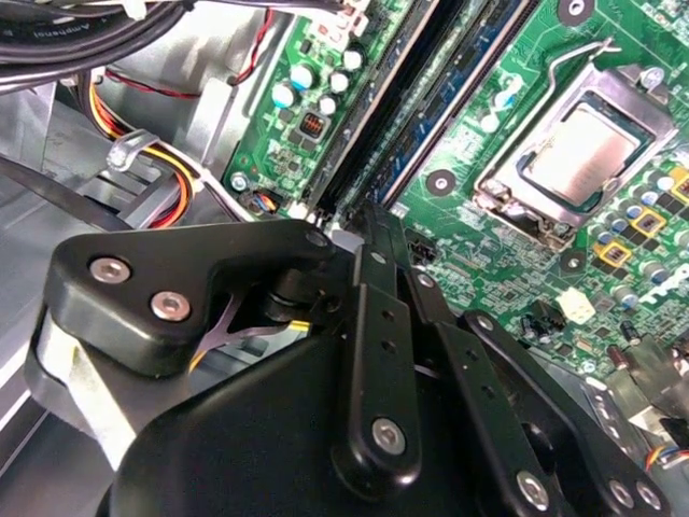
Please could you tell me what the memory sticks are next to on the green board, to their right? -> They are next to the processor in its metal socket frame.
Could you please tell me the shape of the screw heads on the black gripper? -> The screw heads are round.
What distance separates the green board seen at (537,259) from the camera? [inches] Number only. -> 7.7
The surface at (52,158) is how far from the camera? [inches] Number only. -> 5.6
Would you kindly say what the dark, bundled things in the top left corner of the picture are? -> They are black cables.
